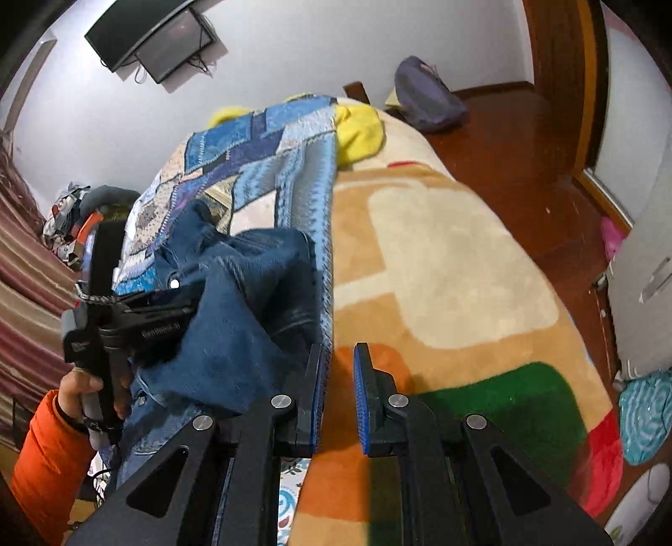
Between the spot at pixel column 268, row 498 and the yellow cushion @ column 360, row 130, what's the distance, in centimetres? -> Taking depth into account, the spot at pixel column 268, row 498 and the yellow cushion @ column 360, row 130 are 48.0 cm apart.
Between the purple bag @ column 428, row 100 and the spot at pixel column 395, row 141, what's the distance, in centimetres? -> Taking depth into account, the purple bag @ column 428, row 100 and the spot at pixel column 395, row 141 are 102.6 cm apart.
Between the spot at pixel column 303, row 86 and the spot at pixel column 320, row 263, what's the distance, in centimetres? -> Taking depth into account, the spot at pixel column 303, row 86 and the spot at pixel column 320, row 263 are 145.6 cm apart.
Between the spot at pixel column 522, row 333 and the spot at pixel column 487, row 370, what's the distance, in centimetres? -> Taking depth into account, the spot at pixel column 522, row 333 and the spot at pixel column 487, row 370 are 4.6 cm apart.
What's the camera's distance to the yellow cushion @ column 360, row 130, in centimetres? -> Measured from the camera, the yellow cushion @ column 360, row 130 is 39.7 cm away.
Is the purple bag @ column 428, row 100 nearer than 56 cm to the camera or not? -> No
